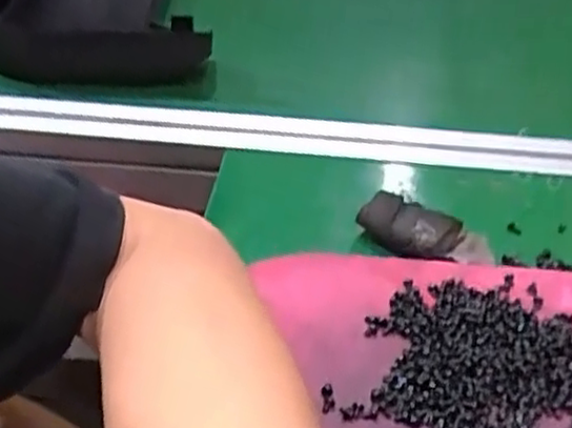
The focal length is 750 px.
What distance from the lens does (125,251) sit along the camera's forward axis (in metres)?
0.301

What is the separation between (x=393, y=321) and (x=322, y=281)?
44mm

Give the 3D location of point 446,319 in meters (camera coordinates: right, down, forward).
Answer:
(0.075, 0.049, 0.351)

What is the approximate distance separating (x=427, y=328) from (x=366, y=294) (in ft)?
0.117

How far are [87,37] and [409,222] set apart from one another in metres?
0.309

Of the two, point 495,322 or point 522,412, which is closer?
point 522,412

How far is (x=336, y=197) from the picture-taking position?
45.9 centimetres

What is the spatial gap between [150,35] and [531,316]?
344 millimetres

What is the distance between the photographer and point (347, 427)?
31.2 cm

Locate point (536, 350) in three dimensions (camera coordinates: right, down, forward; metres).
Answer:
(0.111, 0.061, 0.334)

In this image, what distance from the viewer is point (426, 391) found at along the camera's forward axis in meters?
0.318

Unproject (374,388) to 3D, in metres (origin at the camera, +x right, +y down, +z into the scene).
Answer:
(0.038, 0.075, 0.323)

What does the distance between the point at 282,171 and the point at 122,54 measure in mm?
177

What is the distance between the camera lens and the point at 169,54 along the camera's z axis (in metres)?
0.553

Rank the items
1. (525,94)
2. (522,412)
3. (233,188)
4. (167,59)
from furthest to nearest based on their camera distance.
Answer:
(525,94) > (167,59) > (233,188) > (522,412)

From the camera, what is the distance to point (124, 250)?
300mm

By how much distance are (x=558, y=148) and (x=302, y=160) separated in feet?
0.556

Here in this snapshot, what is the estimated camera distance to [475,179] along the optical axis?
1.513ft

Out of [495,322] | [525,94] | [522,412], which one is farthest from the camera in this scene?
[525,94]

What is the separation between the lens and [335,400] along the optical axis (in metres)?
0.318

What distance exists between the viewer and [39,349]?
0.281 meters

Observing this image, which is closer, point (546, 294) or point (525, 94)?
point (546, 294)

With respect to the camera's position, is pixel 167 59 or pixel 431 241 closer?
pixel 431 241
